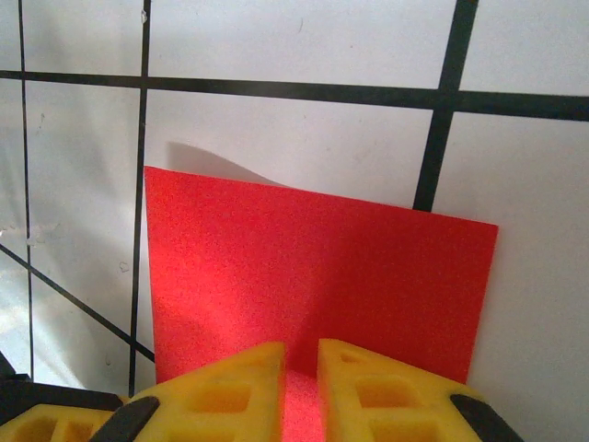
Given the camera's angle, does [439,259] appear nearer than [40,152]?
Yes

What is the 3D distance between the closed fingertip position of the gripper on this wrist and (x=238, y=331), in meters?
0.023

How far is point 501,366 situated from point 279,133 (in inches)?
2.83

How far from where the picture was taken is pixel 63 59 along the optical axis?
153mm

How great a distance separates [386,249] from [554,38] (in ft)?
0.155

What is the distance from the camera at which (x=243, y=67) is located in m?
0.098

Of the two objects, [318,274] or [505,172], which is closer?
[505,172]

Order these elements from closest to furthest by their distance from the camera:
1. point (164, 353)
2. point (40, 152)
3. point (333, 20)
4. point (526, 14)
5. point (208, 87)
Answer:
point (526, 14) → point (333, 20) → point (208, 87) → point (164, 353) → point (40, 152)

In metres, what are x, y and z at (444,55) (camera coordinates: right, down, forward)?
(0.029, -0.033, 0.070)

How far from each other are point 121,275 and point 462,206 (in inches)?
5.09

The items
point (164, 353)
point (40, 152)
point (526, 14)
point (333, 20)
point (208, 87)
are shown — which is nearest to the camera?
point (526, 14)

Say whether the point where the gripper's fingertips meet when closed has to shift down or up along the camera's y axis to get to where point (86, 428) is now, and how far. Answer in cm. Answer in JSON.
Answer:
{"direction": "down", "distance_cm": 3.4}

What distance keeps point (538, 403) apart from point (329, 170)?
0.206 ft

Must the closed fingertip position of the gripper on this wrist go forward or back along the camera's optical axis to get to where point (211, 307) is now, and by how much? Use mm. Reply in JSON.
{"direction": "forward", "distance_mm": 18}

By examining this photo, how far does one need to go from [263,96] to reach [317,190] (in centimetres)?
3.0

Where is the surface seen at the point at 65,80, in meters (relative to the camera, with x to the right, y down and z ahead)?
(-0.098, -0.062, 0.154)

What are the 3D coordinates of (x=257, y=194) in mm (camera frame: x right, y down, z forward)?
(-10, -8, 96)

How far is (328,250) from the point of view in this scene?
8.7cm

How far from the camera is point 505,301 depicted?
0.226ft

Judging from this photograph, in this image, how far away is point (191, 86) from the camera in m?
0.110

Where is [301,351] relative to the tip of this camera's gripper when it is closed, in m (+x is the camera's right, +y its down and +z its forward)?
(0.000, -0.001, 0.002)

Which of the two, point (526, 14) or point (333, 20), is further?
point (333, 20)

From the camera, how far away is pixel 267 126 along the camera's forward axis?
0.315 ft

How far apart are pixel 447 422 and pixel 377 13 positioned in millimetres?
78

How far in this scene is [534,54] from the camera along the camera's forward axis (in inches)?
2.44

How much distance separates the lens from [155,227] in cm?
11.7

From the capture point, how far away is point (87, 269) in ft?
0.529
